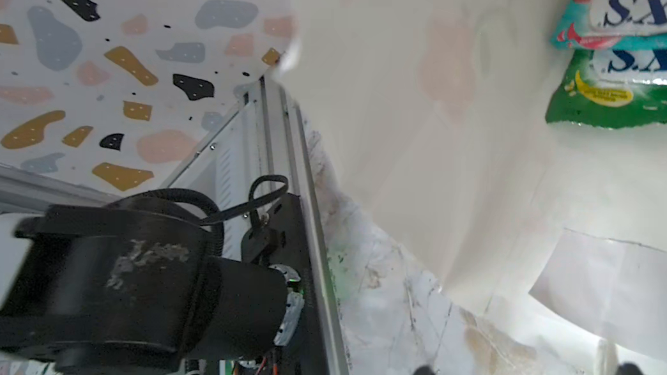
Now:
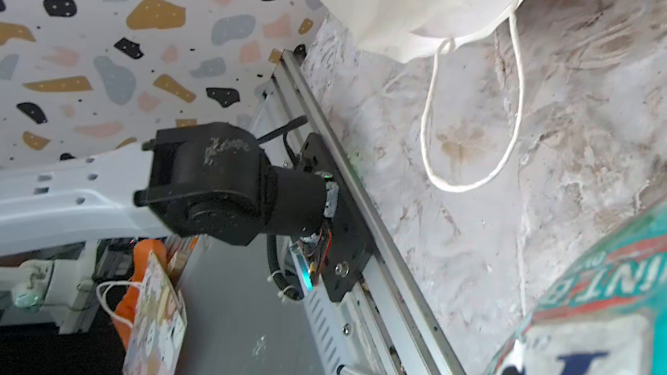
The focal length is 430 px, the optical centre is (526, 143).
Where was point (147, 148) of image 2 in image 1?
[25, 233]
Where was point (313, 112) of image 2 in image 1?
[298, 159]
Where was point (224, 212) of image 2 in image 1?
[117, 356]
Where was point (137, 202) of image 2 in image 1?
out of view
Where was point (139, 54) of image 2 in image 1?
[94, 16]
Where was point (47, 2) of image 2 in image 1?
out of view
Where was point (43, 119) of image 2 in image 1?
out of view
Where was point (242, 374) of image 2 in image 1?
out of view
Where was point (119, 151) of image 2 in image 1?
out of view
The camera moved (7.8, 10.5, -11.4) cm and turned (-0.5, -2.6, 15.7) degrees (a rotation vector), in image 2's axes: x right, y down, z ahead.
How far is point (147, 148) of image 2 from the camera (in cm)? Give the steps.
In image 1: (25, 233)
Lens distortion: small
With the camera's turn undone = (25, 233) rotated by (0.5, 2.6, -15.7) degrees = (109, 348)
Parallax in y = 348 - 148 = 200 px
Pixels from centre = 348 - 143 = 205 px
Depth = (focal length × move down - pixels from centre × move ahead) / parallax = (430 × 10.5 - 205 × (-11.4)) / 200 = (4515 - (-2337)) / 200 = 6852 / 200 = 34.3 cm
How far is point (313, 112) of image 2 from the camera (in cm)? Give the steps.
In image 1: (298, 159)
Lens distortion: small
With the camera's turn undone = (298, 159) rotated by (0.5, 2.6, -15.7) degrees = (334, 212)
Parallax in y = 212 - 112 = 100 px
Pixels from centre = 212 - 143 = 69 px
Depth = (focal length × move down - pixels from centre × move ahead) / parallax = (430 × 10.5 - 69 × (-11.4)) / 100 = (4515 - (-786.6)) / 100 = 5301.6 / 100 = 53.0 cm
